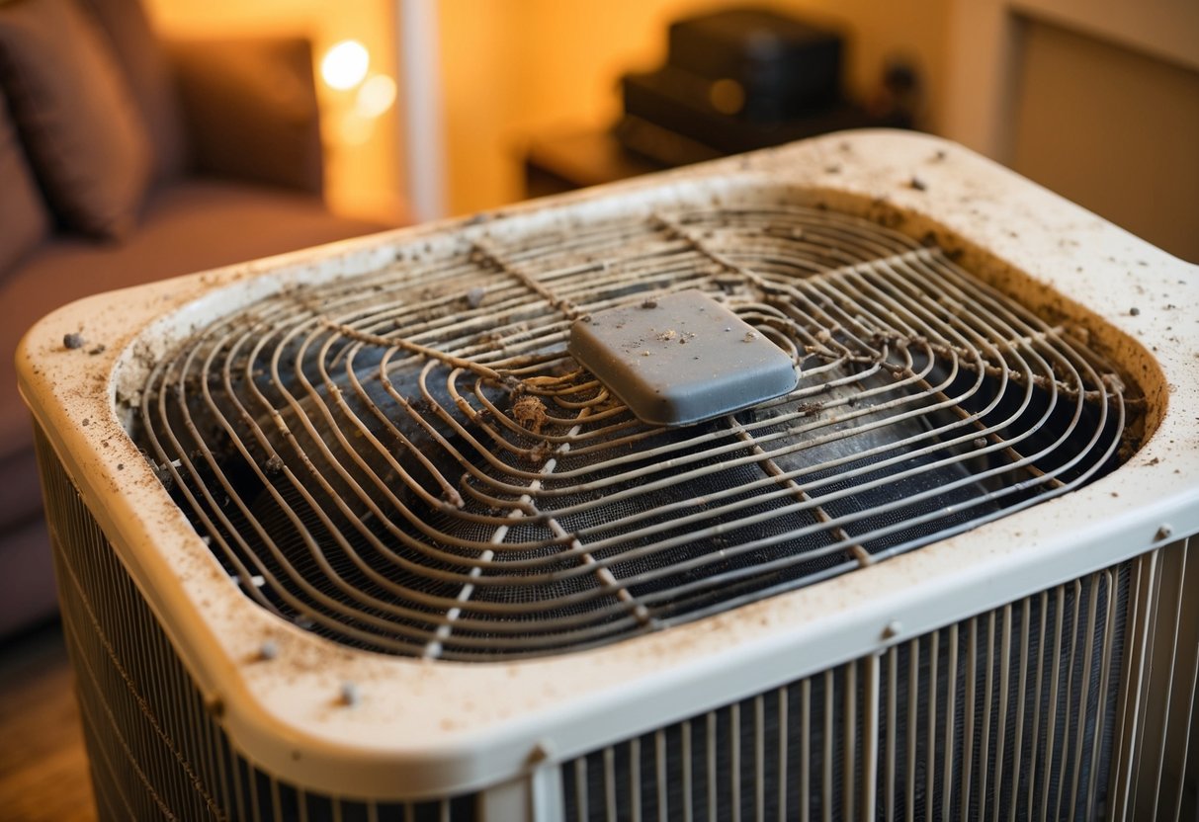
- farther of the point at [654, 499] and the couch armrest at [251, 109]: couch armrest at [251, 109]
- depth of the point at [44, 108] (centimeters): 302.0
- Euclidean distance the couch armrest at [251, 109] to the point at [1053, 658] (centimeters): 196.8
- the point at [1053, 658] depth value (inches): 70.1
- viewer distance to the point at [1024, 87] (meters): 3.172
